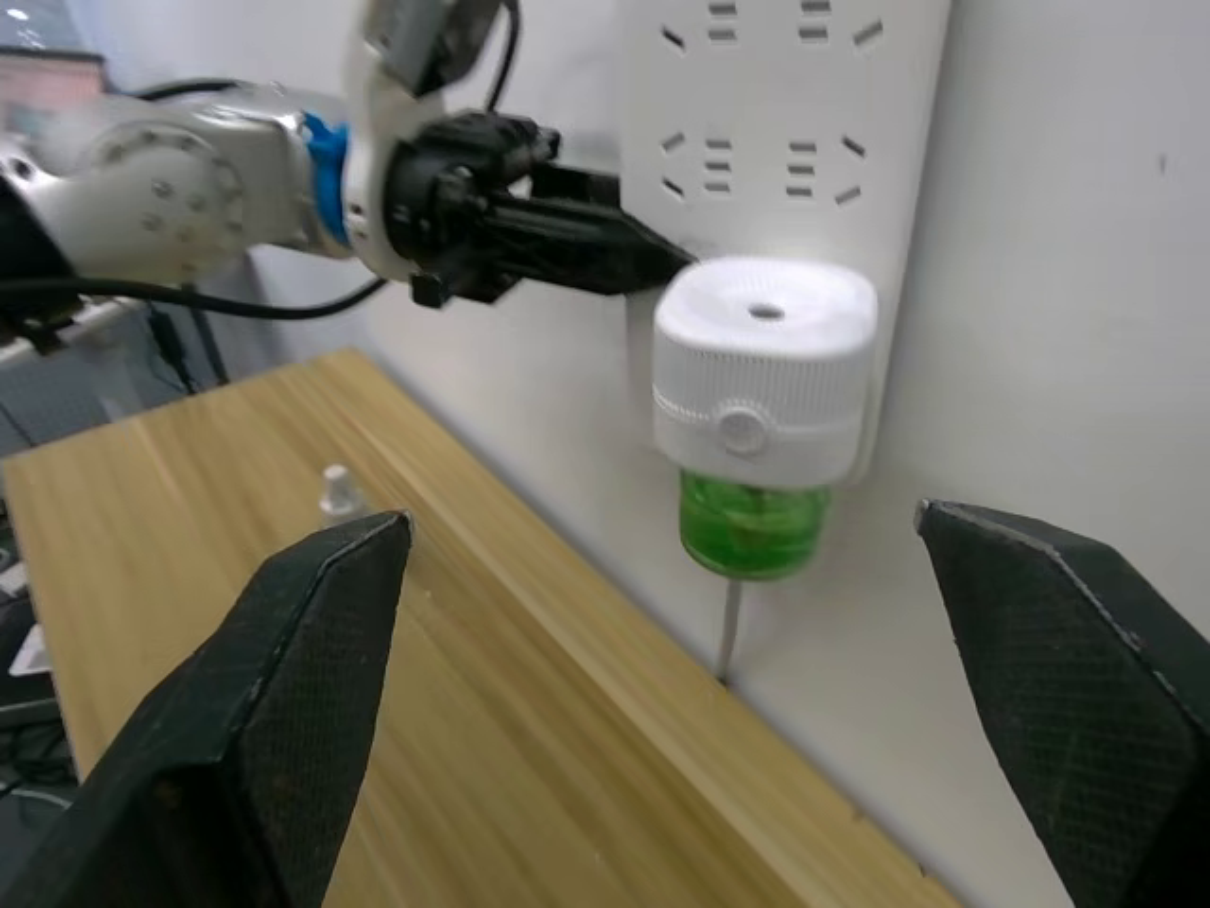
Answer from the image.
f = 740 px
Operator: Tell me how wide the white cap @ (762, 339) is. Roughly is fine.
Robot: In reality, the white cap @ (762, 339) is 5 centimeters wide.
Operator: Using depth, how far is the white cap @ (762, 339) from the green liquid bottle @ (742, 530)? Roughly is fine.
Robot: The estimated distance from the green liquid bottle @ (742, 530) to the white cap @ (762, 339) is 6 centimeters.
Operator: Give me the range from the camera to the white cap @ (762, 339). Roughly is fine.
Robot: From the viewpoint of this photo, the white cap @ (762, 339) is 17 centimeters away.
